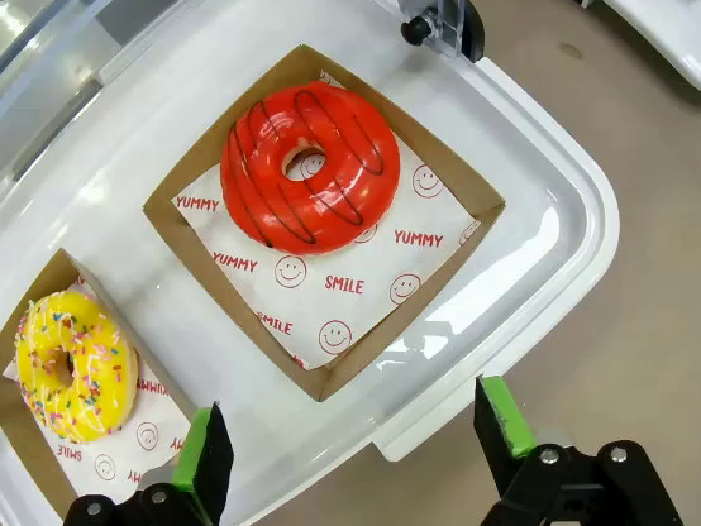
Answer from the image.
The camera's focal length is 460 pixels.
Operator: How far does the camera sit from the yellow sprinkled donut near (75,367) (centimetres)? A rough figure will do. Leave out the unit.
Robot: 22
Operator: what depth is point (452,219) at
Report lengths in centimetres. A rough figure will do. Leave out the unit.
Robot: 23
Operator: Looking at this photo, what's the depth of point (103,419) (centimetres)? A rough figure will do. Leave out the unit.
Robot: 22
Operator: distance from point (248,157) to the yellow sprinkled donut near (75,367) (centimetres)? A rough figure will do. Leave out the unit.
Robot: 15
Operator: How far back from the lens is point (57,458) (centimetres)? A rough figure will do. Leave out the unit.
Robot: 25
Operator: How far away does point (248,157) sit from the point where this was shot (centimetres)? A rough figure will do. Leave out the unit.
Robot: 22
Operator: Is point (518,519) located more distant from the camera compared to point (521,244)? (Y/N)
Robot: N
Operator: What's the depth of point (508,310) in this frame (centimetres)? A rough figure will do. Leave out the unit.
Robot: 22
